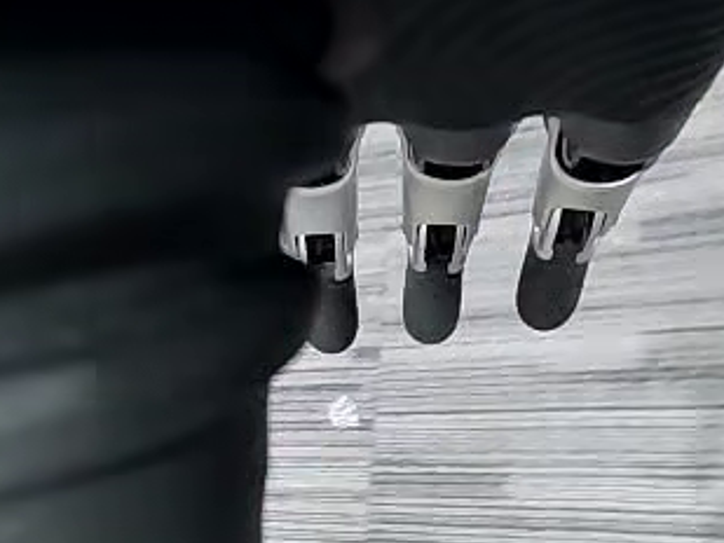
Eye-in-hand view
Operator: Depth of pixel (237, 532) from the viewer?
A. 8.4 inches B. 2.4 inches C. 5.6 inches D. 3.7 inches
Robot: B
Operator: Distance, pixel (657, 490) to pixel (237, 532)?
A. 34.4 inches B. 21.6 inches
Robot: B
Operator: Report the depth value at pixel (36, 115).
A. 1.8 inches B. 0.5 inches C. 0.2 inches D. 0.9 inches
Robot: A
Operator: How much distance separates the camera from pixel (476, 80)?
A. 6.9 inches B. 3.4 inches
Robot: B
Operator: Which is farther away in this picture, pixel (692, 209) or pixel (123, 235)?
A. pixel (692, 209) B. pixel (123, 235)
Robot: A
